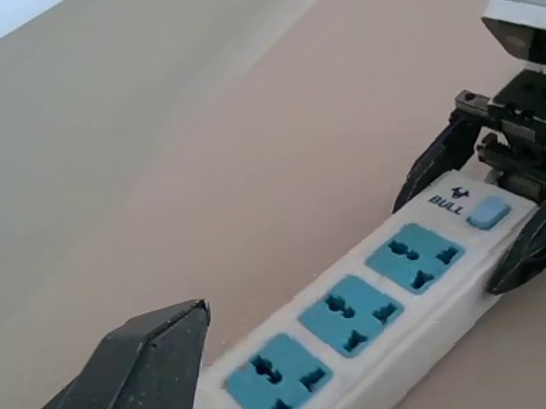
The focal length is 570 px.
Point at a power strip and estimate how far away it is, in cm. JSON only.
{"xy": [292, 396], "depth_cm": 21.7}
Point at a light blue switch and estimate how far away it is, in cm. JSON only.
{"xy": [491, 208], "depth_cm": 26.6}
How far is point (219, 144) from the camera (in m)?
0.43
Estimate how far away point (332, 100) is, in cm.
44.9
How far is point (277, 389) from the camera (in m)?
0.22
